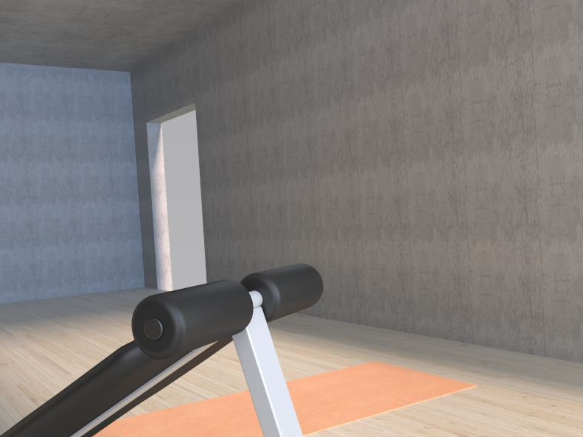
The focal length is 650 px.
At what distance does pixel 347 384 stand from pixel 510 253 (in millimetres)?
1214

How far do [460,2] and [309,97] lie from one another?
5.25 feet

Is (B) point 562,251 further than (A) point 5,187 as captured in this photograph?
No

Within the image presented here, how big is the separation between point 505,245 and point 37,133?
20.0 feet

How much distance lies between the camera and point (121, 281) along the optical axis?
8352 millimetres

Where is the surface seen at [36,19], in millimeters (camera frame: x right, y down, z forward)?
(-2355, -1837, 6174)

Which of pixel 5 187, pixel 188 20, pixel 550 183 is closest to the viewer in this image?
pixel 550 183

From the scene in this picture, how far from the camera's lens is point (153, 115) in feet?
25.9

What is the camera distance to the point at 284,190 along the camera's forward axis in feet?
18.1

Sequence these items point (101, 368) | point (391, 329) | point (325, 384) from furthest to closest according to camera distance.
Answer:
point (391, 329)
point (325, 384)
point (101, 368)

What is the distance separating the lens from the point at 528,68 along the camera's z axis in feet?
11.3

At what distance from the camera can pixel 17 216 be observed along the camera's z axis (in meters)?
7.72

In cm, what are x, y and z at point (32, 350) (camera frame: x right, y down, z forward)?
(-178, 91, 453)

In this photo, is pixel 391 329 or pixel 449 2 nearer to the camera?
pixel 449 2

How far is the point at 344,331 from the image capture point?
14.8 feet

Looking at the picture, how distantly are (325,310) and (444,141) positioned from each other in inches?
70.1

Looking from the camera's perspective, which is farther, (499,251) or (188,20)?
(188,20)

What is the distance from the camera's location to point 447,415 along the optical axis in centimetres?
257

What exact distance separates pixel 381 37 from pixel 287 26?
1202 mm

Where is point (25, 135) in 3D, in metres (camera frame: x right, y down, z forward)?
(-3.12, -0.97, 7.79)

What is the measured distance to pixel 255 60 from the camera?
5.82 metres

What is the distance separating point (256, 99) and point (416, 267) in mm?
2403

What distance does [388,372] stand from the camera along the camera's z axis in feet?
10.8
